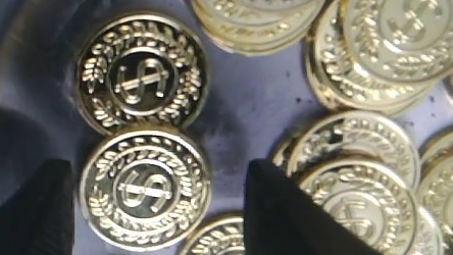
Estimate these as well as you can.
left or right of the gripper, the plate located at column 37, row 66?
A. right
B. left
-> B. left
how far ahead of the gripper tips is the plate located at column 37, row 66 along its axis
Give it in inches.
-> 0.5 in
